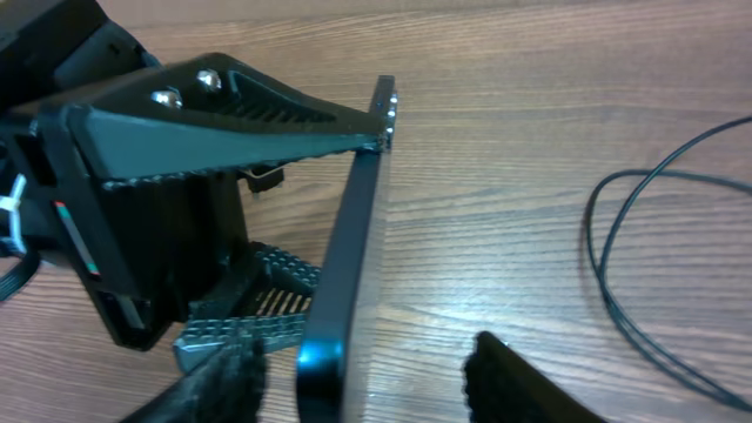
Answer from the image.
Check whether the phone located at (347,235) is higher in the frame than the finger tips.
yes
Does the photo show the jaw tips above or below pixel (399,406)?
above
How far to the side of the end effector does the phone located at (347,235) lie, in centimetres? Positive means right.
-0.5
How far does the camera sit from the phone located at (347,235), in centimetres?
8.1
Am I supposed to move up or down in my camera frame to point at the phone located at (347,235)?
up
